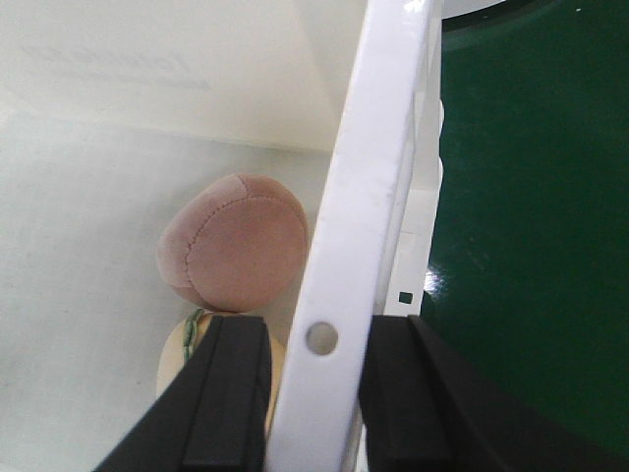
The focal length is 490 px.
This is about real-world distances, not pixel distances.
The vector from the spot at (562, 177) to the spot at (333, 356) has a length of 0.387 meters.
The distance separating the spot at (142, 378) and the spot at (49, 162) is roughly 0.204 meters.
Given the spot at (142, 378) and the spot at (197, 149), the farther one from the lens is the spot at (197, 149).
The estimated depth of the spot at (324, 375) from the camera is 0.093 meters.
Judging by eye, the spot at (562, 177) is 0.415 meters from the camera.
